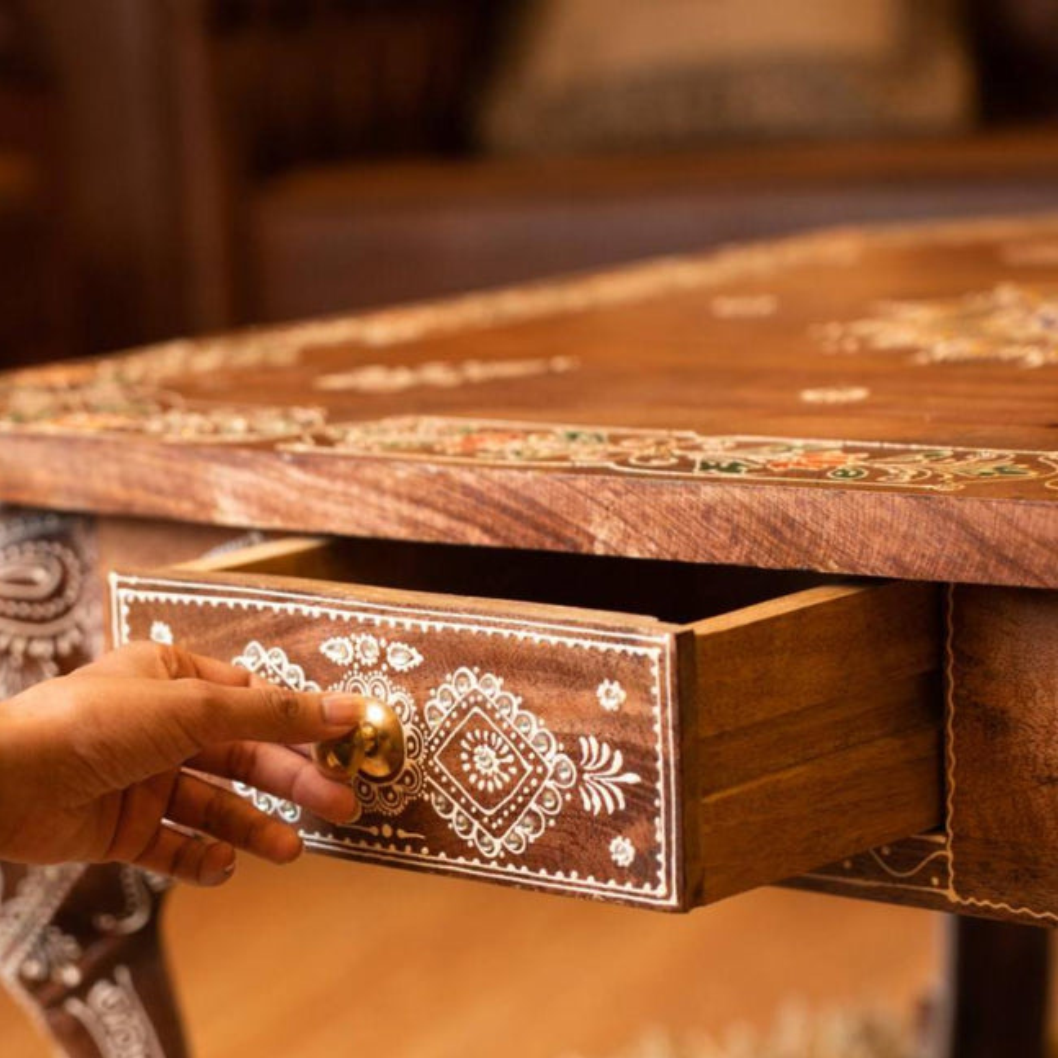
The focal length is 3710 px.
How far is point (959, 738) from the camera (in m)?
1.23
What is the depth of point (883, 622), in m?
1.21
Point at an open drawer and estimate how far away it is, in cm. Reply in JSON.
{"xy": [576, 700], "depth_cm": 118.3}
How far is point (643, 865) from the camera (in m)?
1.18
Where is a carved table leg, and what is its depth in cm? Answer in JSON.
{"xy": [94, 1021], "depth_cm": 153.9}
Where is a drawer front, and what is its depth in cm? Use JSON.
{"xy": [475, 730], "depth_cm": 121.7}
